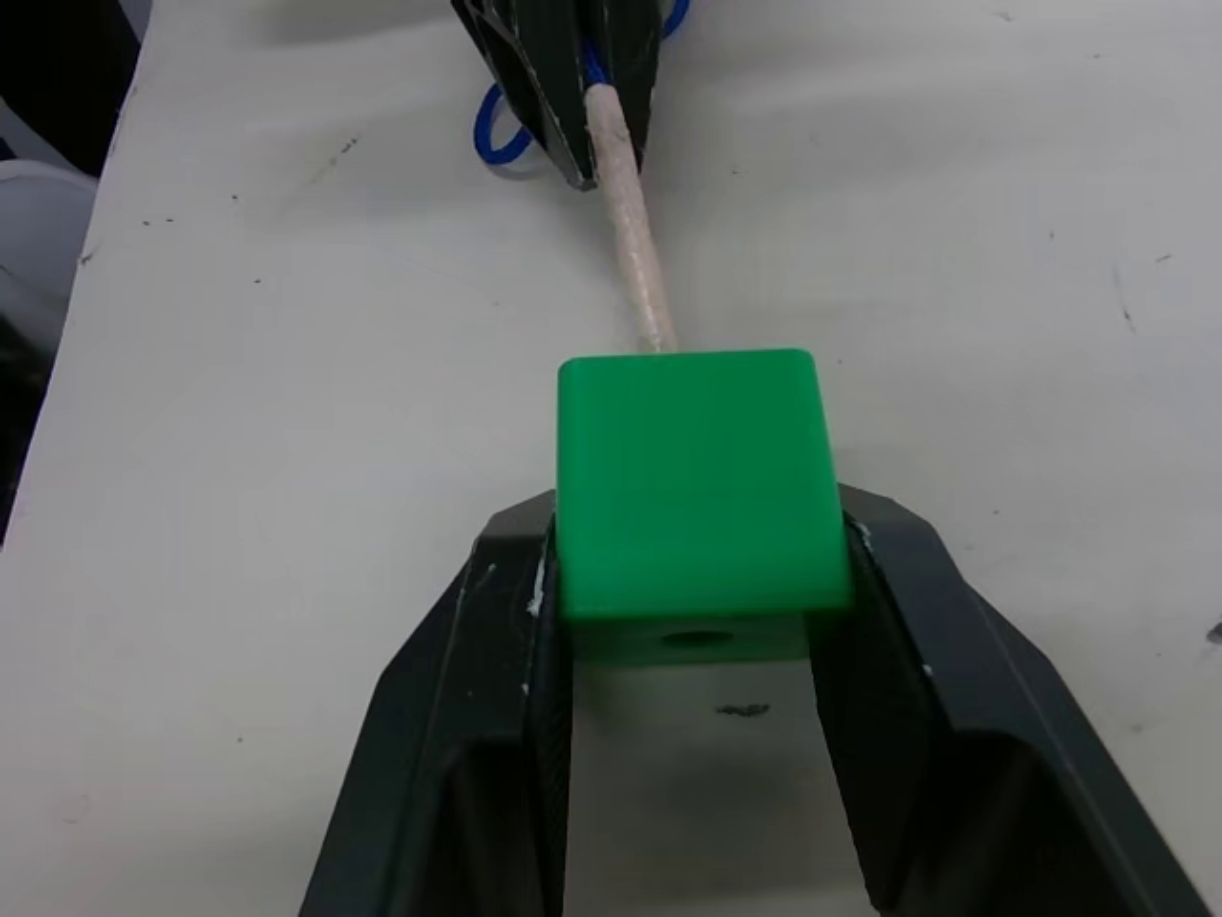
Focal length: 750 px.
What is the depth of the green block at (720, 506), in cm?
7.3
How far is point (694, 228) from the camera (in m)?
0.121
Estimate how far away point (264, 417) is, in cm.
11.4
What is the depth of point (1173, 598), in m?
0.094
